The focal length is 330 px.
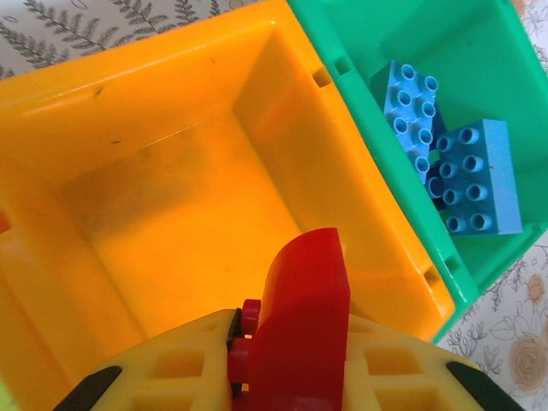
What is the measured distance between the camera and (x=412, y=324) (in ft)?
0.481

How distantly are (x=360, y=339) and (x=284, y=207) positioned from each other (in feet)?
0.416

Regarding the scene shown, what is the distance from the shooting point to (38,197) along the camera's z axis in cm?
11.5

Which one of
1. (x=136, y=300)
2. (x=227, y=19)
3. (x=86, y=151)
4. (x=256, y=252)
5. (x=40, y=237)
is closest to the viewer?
(x=40, y=237)

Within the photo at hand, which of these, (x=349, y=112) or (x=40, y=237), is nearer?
(x=40, y=237)

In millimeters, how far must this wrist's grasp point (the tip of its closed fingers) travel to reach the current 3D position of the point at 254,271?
92

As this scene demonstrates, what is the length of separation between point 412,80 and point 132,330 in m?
0.190

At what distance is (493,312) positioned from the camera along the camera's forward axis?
242mm

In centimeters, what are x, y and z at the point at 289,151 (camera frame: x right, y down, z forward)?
(0.6, -2.6, 16.1)

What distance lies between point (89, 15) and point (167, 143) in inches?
3.11

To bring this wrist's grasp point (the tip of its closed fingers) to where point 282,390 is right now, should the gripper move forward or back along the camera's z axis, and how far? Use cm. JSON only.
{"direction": "back", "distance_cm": 2.9}

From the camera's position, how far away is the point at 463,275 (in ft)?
0.435

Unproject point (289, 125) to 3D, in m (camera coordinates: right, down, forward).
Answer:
(0.006, -0.036, 0.149)

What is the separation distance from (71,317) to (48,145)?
6.1 centimetres

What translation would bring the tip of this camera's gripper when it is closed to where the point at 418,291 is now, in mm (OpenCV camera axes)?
(55, 0, 39)

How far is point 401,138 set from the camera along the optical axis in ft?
0.565

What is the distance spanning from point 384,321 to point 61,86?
0.165 meters

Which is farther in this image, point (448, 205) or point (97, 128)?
point (448, 205)

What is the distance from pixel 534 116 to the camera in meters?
0.177

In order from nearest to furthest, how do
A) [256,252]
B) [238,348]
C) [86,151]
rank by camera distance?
[238,348], [86,151], [256,252]

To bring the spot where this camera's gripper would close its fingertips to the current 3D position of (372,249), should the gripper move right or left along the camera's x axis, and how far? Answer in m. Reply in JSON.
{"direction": "right", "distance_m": 0.039}

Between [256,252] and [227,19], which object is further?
[256,252]

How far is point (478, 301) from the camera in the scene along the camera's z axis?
23.9 cm

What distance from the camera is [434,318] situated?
0.435ft

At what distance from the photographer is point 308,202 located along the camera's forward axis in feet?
0.561

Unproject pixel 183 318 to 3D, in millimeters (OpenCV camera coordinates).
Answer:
(-47, 57, 168)
